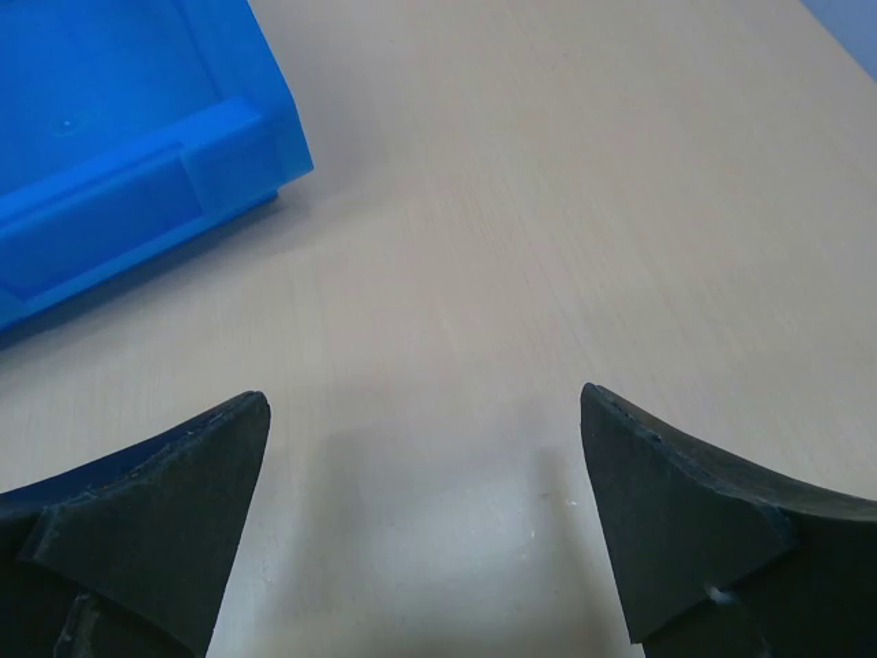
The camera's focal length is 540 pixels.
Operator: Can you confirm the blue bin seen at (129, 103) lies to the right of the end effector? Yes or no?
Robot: no
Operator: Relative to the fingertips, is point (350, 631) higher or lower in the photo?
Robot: Point (350, 631) is lower in the photo.
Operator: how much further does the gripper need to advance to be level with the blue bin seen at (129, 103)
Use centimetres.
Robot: Looks like 17.1 cm.
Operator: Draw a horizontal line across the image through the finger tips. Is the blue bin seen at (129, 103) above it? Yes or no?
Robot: Yes.
